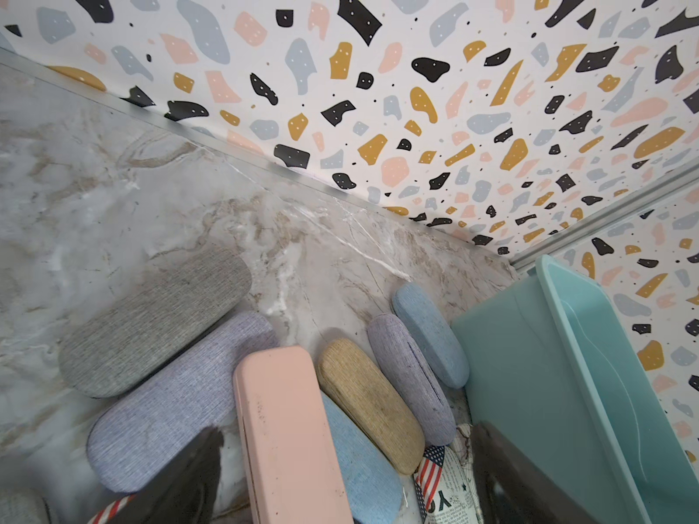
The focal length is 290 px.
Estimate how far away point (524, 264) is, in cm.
77.1
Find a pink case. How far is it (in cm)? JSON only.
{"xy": [292, 470], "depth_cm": 22.4}
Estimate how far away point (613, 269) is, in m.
0.635
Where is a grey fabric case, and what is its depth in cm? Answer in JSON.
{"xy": [129, 339], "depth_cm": 22.4}
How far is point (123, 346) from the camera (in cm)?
22.1
